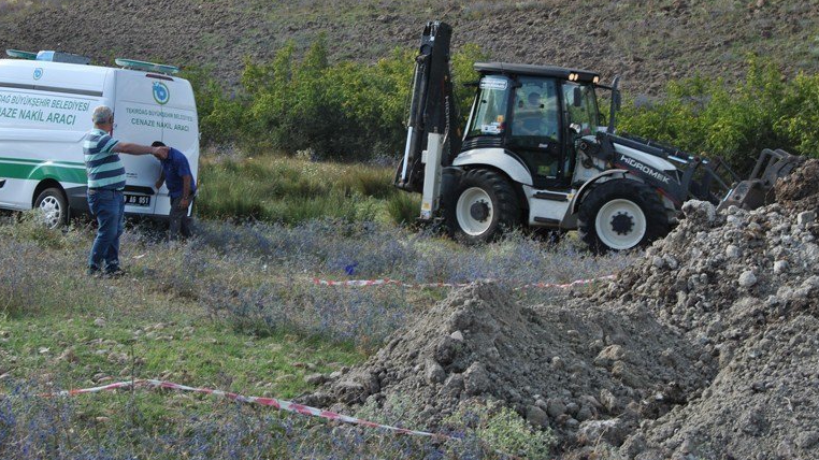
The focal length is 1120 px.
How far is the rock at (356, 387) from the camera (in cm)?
624.6
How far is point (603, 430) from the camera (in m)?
5.81
